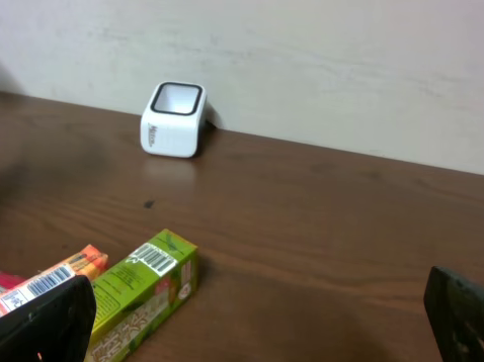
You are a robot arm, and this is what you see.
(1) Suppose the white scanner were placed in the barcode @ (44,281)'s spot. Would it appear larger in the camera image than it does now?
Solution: yes
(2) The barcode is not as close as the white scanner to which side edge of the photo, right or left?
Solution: right
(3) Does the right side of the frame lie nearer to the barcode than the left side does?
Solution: no
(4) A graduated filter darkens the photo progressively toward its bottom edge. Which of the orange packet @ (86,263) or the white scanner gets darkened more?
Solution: the orange packet
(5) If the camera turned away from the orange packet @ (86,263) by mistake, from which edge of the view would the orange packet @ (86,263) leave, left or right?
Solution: left
